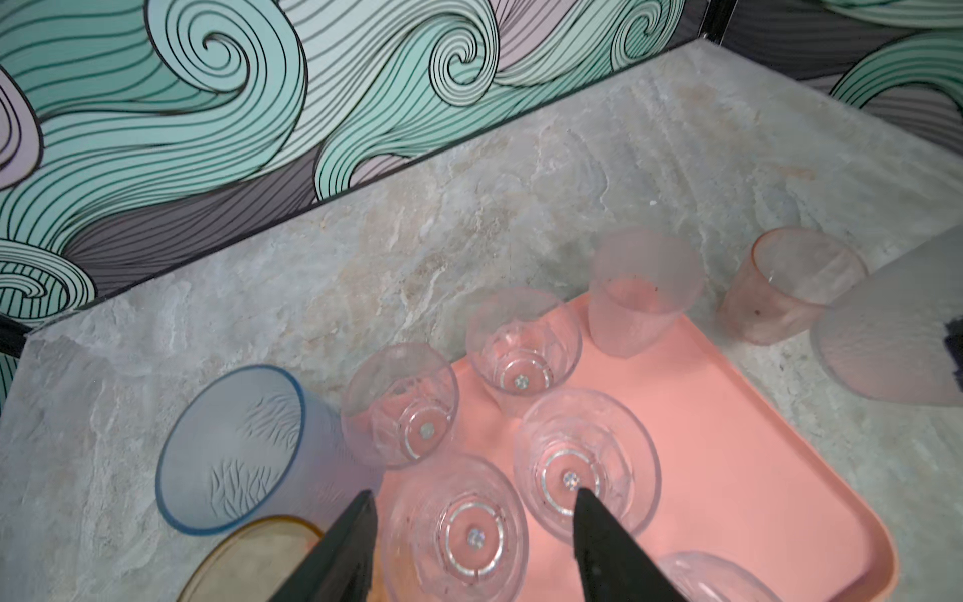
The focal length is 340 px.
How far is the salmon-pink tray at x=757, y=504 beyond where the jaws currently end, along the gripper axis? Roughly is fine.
0.10m
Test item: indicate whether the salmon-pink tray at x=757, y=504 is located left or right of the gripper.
Right
